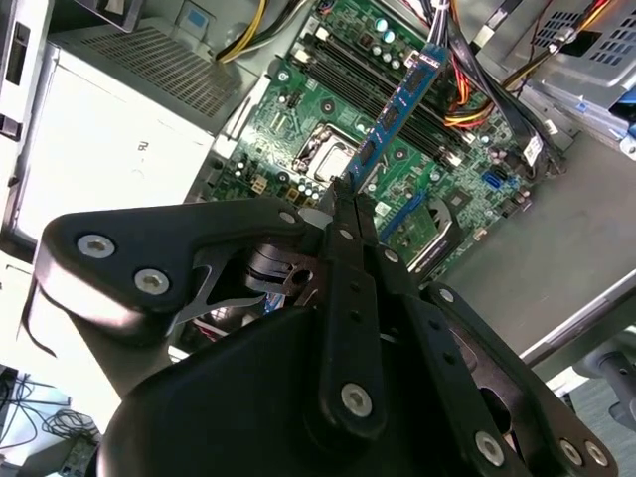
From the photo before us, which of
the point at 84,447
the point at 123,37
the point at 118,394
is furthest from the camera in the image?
the point at 84,447

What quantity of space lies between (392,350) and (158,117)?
159 millimetres

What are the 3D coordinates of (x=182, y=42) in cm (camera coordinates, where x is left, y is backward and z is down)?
(9.7, -28.3, -14.1)

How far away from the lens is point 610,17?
22.2 cm

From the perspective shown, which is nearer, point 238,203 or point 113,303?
point 113,303

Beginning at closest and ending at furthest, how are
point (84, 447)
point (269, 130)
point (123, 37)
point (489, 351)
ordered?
point (489, 351), point (123, 37), point (269, 130), point (84, 447)

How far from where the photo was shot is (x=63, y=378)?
0.076m

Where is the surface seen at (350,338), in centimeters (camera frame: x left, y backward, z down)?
(-0.7, -7.6, 2.0)

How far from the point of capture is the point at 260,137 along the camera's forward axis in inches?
13.31

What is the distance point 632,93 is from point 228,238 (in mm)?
209

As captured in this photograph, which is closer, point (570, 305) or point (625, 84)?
point (625, 84)

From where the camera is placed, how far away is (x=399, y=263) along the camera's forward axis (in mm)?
128

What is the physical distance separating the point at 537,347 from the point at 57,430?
2314 millimetres

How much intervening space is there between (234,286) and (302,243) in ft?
0.080

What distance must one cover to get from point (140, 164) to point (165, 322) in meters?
0.156

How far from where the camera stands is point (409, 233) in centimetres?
34.0

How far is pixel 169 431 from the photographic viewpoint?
52mm

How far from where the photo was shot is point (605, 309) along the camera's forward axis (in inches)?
9.11

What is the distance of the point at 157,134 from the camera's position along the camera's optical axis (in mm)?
194

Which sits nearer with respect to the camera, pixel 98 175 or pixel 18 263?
pixel 98 175

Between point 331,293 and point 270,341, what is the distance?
18 mm

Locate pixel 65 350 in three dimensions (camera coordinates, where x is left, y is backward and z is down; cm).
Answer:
(4.7, -7.3, 2.1)

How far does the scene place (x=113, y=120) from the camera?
19.0cm
